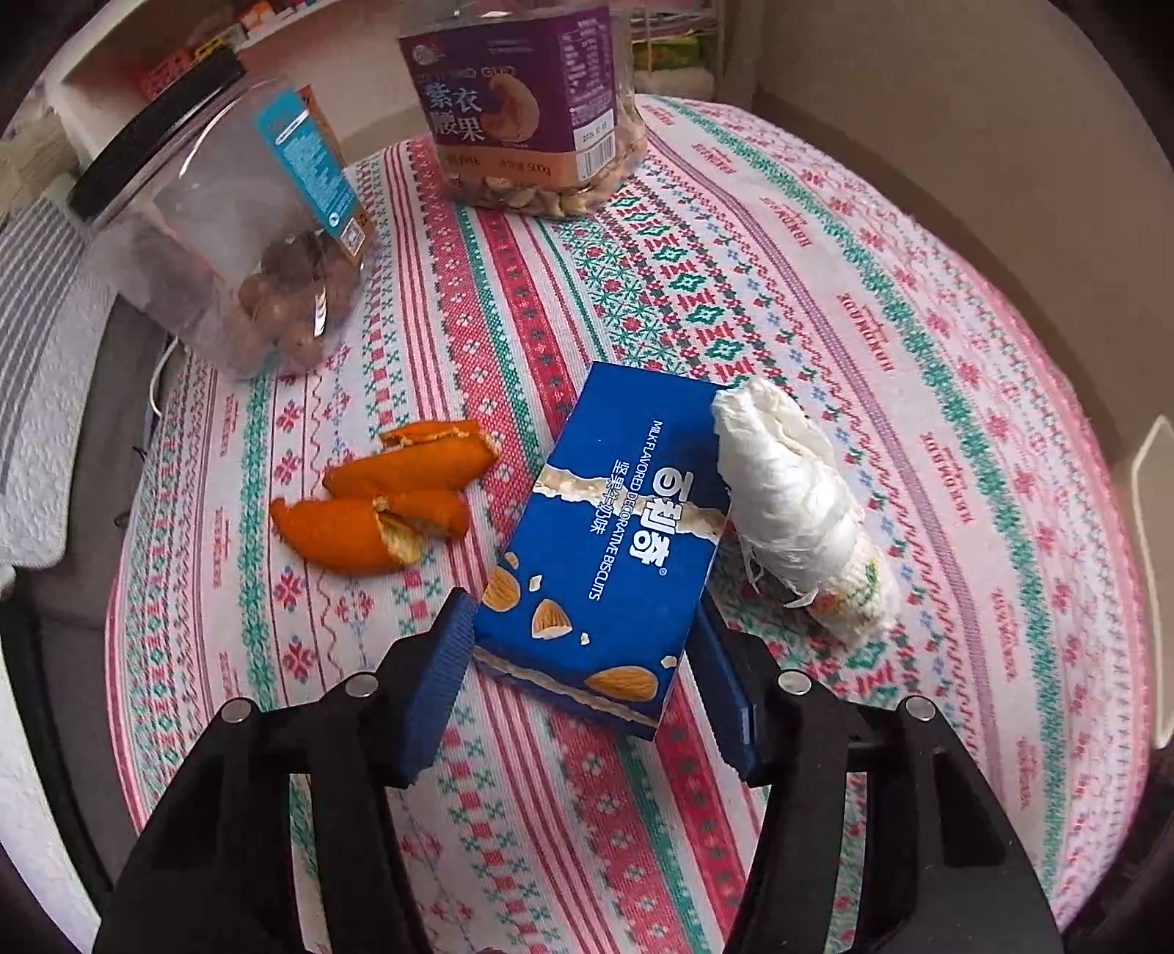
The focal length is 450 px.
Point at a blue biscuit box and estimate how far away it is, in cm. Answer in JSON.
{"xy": [593, 591], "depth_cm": 11.2}
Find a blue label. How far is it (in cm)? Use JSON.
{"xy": [291, 150], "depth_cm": 11.9}
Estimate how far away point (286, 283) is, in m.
0.16
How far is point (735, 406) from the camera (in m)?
0.10
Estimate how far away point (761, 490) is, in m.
0.10
